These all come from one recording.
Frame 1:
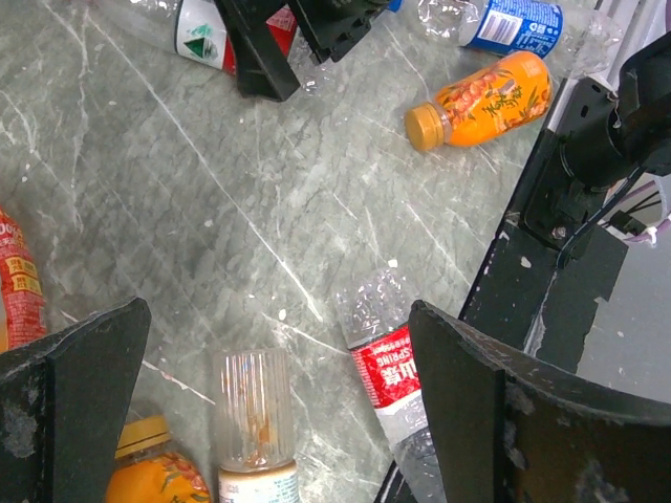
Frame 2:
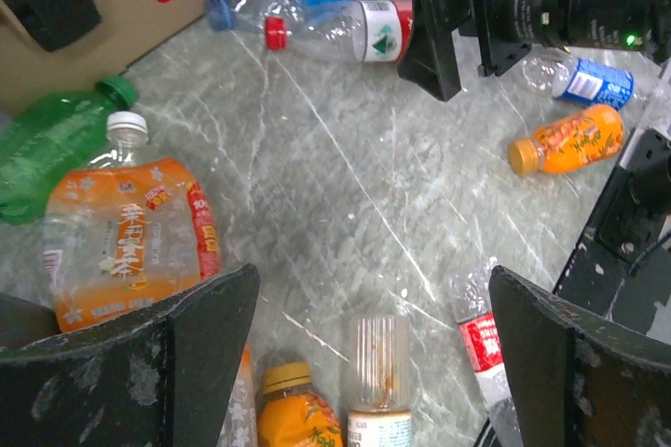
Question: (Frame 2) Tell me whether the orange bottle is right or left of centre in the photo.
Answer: right

